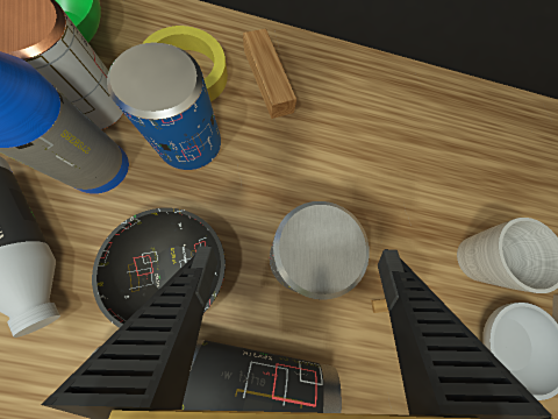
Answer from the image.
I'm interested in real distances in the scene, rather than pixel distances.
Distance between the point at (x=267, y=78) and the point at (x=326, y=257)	24.0 cm
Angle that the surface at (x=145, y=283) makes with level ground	28°
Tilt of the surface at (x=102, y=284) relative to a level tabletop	82°
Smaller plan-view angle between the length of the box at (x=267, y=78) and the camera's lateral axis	70°
